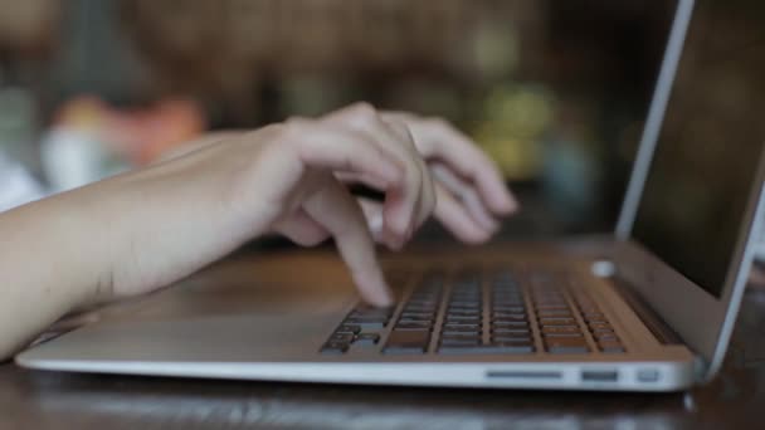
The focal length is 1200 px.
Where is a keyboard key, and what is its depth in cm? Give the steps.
Location: (486, 350)
Opposite edges: (438, 350), (532, 348)
Size in pixels = sqrt((532 - 438)**2 + (350 - 348)**2) = 94 px
Real size ~ 3.2 cm
Depth = focal length * real size / size in pixels = 1200 * 3.2 / 94 = 40.9 cm
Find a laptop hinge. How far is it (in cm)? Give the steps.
Location: (647, 313)
Opposite edges: (613, 278), (676, 343)
Size in pixels = sqrt((676 - 613)**2 + (343 - 278)**2) = 91 px
Real size ~ 3.6 cm
Depth = focal length * real size / size in pixels = 1200 * 3.6 / 91 = 47.5 cm
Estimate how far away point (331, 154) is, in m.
0.443
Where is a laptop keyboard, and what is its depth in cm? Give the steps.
Location: (482, 318)
Opposite edges: (339, 326), (603, 313)
Size in pixels = sqrt((603 - 339)**2 + (326 - 313)**2) = 264 px
Real size ~ 10.2 cm
Depth = focal length * real size / size in pixels = 1200 * 10.2 / 264 = 46.4 cm
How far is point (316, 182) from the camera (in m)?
0.481
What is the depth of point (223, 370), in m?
0.412
